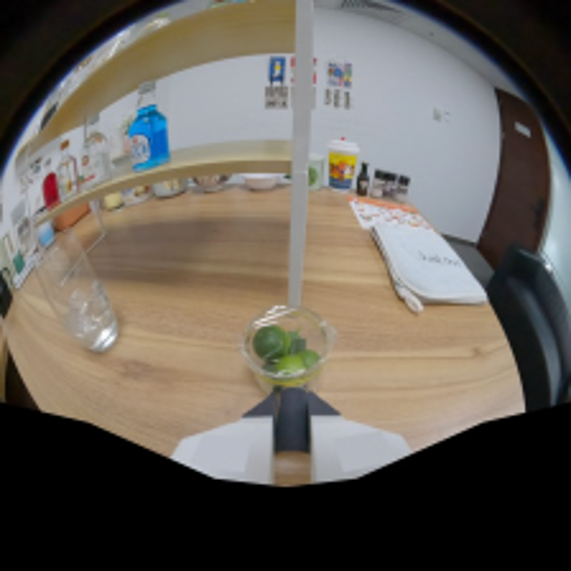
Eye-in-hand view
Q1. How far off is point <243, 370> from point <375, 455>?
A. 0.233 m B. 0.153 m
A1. B

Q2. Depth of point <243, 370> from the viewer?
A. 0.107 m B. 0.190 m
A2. B

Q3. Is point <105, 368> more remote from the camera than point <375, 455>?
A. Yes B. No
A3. A

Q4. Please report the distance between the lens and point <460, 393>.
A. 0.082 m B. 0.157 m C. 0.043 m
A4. B

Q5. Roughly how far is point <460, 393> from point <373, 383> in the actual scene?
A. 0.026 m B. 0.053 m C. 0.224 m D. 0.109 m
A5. D

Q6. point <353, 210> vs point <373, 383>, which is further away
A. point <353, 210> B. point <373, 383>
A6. A

